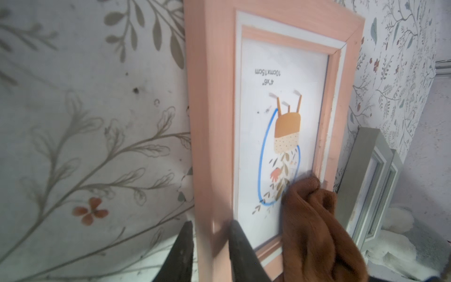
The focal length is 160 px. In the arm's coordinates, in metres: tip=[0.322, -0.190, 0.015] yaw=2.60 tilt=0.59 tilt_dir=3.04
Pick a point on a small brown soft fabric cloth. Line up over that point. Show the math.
Small brown soft fabric cloth: pixel (321, 254)
Going straight down, the gripper lands at: (214, 228)
Error right in the image ≈ 0.077 m
Error up in the image ≈ -0.034 m
Image right, in the arm's axes = (cos(yaw), sin(yaw)) = (cos(2.60), sin(2.60)) = (-0.857, 0.516)
Image up, in the arm's axes = (-sin(yaw), cos(yaw)) = (-0.516, -0.857)
Move = error right × image right + error up × image up = 0.077 × (-0.857, 0.516) + (-0.034) × (-0.516, -0.857) = (-0.048, 0.069) m
New position = tip + move = (0.322, -0.190) + (-0.048, 0.069) = (0.274, -0.121) m
Distance to move = √((-0.048)² + 0.069²) = 0.084 m
Lined up already (within 0.02 m)? 0.084 ≥ 0.02, so no
